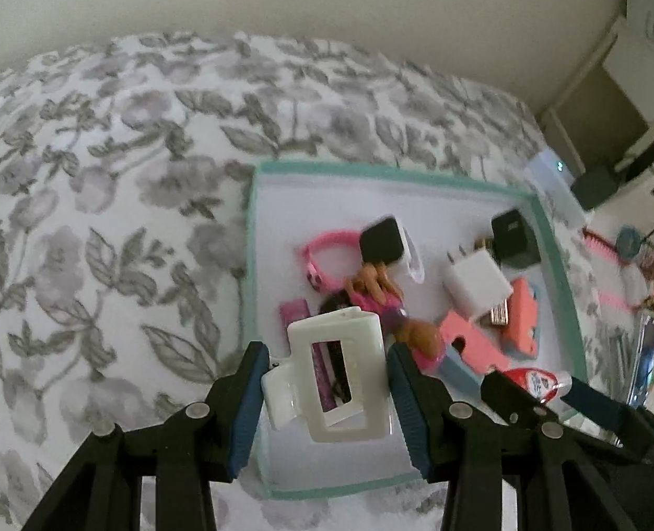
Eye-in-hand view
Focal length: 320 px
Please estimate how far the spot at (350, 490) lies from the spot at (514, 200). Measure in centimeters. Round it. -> About 31 cm.
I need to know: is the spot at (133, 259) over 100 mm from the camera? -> Yes.
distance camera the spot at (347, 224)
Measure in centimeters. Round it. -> About 26 cm.
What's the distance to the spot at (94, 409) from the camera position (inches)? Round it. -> About 6 in.
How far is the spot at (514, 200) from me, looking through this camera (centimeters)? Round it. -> About 30 cm.
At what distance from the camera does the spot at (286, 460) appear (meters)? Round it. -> About 0.18 m.
